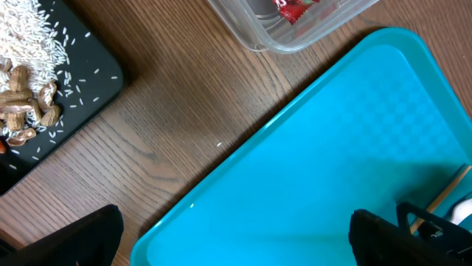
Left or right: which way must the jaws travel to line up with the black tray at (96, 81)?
left
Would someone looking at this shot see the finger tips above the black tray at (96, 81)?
no
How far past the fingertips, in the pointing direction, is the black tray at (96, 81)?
160 millimetres
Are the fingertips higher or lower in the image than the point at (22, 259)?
higher
